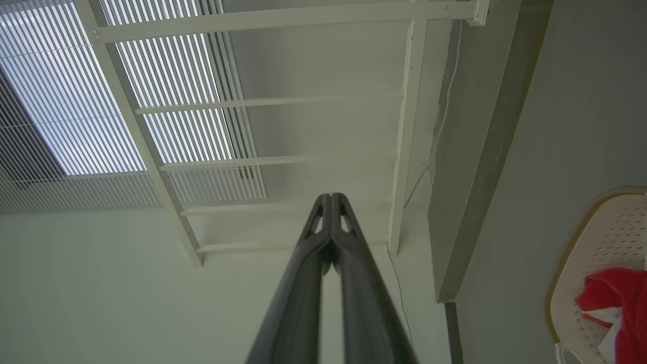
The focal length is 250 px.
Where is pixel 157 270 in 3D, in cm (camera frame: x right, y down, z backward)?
(-75.4, 41.0, -110.6)

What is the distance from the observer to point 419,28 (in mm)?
623

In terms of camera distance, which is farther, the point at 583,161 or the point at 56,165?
the point at 56,165

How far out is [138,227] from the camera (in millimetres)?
1176

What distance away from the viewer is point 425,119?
0.955 metres

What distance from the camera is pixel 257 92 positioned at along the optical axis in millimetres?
903

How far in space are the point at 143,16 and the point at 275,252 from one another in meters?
0.964

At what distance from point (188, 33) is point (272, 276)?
92.9cm

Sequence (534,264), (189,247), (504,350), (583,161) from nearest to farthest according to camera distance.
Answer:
(583,161) → (534,264) → (504,350) → (189,247)

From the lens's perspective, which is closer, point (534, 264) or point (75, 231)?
point (534, 264)

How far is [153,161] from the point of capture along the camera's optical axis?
0.804 metres

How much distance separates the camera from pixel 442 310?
100.1 centimetres

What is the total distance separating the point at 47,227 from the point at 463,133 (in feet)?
6.281

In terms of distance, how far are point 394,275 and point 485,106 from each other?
28.24 inches

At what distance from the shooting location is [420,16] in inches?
24.04

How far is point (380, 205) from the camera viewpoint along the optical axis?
107.7cm

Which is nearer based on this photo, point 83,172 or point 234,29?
point 234,29

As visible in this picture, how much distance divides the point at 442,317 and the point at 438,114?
0.809 meters

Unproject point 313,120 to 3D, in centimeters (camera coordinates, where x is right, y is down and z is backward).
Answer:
(-4.0, -23.5, -97.2)

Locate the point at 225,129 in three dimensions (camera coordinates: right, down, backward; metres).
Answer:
(-0.331, -0.173, -0.840)

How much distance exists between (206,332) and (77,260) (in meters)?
0.744

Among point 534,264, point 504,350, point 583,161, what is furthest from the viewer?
point 504,350

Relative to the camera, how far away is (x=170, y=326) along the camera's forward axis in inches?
40.27
